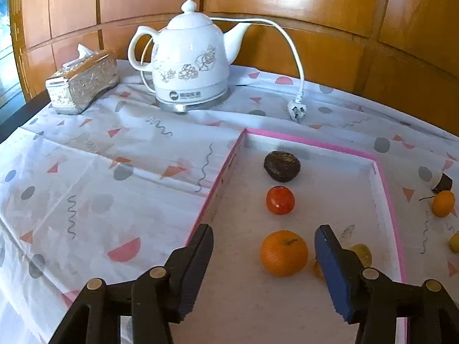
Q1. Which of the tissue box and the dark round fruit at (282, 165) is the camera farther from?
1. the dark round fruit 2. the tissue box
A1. 2. the tissue box

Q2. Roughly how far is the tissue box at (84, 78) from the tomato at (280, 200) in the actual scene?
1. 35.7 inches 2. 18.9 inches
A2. 2. 18.9 inches

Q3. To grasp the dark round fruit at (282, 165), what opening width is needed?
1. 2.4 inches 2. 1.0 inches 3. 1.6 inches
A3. 3. 1.6 inches

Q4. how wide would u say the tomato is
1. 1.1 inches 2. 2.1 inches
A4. 1. 1.1 inches

